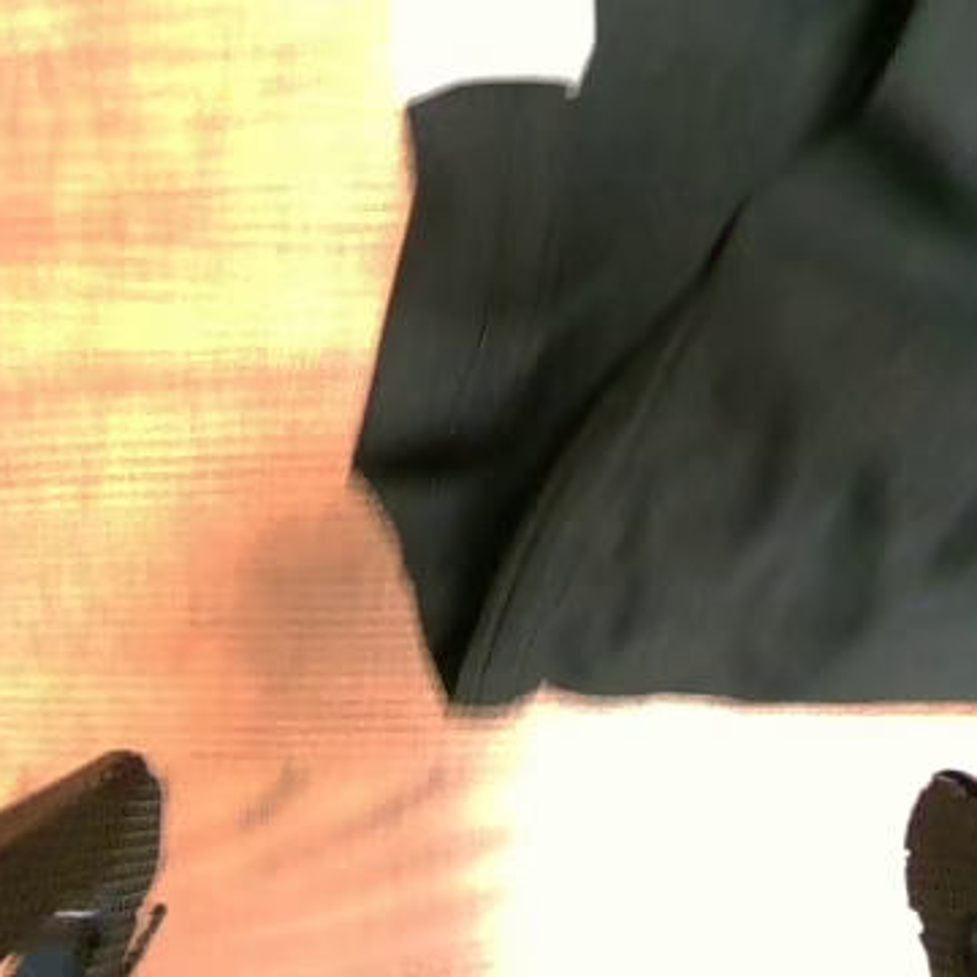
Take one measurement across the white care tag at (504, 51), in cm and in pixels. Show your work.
Physical size ≈ 3.5 cm
Edges: (392, 51), (590, 51)
Size in pixels = 590 - 392 = 198 px
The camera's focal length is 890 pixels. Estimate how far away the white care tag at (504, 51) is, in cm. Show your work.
Distance from the camera = focal length · physical size / size in pixels = 890 · 3.5 / 198 = 15.7 cm
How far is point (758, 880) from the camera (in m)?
0.192
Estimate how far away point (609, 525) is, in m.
0.173
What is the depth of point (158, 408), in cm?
17.5
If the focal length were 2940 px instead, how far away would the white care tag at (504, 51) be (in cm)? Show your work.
Distance from the camera = focal length · physical size / size in pixels = 2940 · 3.5 / 198 = 52.0 cm
